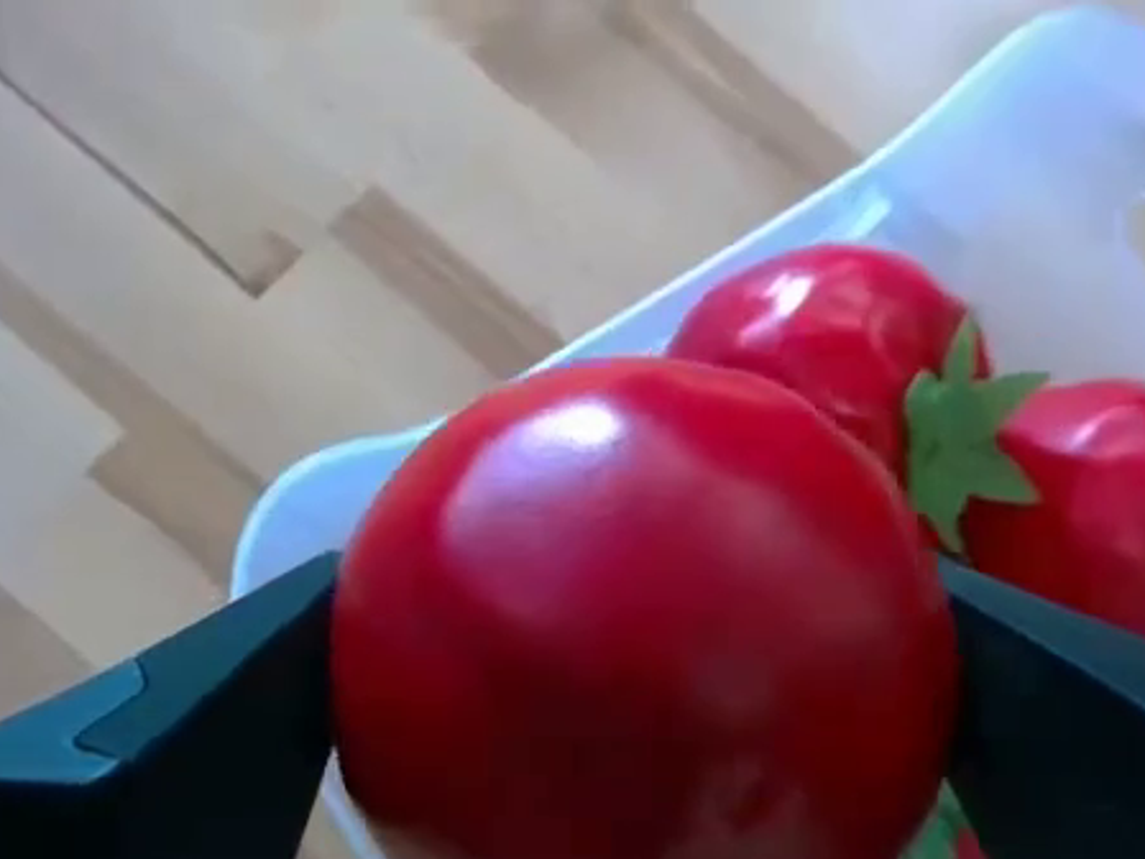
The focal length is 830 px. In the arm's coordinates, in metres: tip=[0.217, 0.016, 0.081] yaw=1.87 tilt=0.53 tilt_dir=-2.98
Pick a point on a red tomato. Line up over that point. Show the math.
Red tomato: at (642, 637)
Where the gripper would land: (643, 603)
Offset right in the picture ≈ -0.006 m
Offset up in the picture ≈ -0.002 m
Picture right, in the arm's axes = (cos(yaw), sin(yaw)) = (cos(1.87), sin(1.87)) = (-0.295, 0.956)
Picture up, in the arm's axes = (-sin(yaw), cos(yaw)) = (-0.956, -0.295)
Move = offset right × picture right + offset up × picture up = -0.006 × (-0.295, 0.956) + (-0.002) × (-0.956, -0.295) = (0.004, -0.005) m
Target = tip + move = (0.217, 0.016) + (0.004, -0.005) = (0.221, 0.011) m
Distance to move = √(0.004² + (-0.005)²) = 0.006 m
Lined up before moving (within 0.02 m)? 0.006 < 0.02, so yes
